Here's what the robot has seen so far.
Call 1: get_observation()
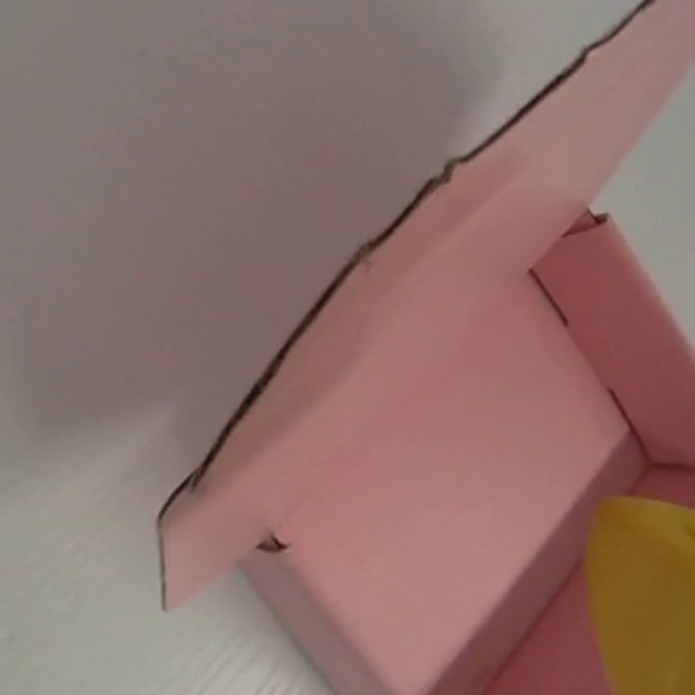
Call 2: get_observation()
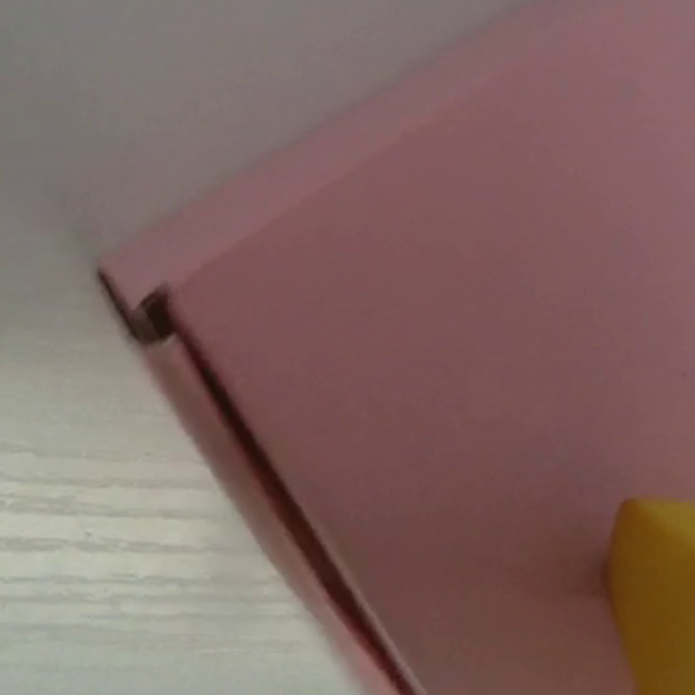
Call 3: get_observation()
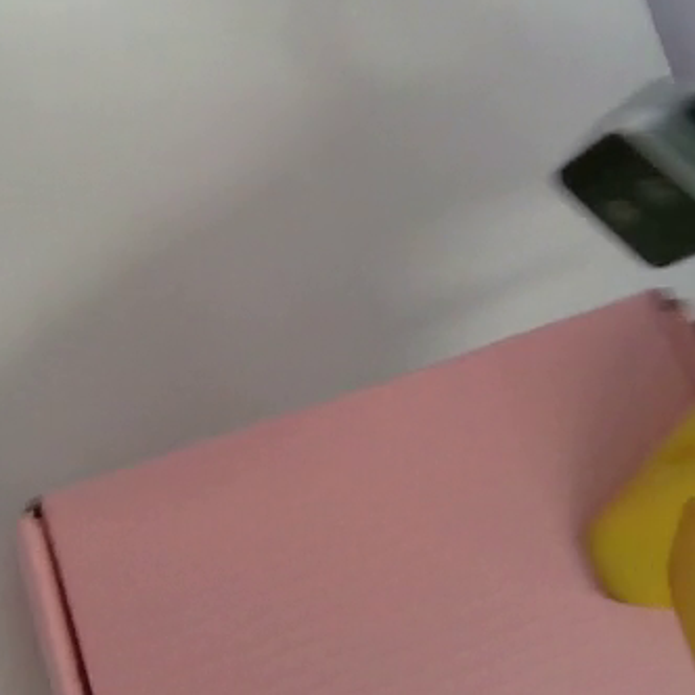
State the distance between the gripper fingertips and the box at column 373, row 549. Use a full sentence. Measured at the fingertips, my distance to the box at column 373, row 549 is 8 centimetres.
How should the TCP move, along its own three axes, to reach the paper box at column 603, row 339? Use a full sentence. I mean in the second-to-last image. Reaching the paper box at column 603, row 339 means the fingers travel 4 centimetres right, 2 centimetres up and 1 centimetre forward.
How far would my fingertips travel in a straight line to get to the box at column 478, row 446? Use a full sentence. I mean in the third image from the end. Distance from the claw tips to the box at column 478, row 446 is estimated at 19 centimetres.
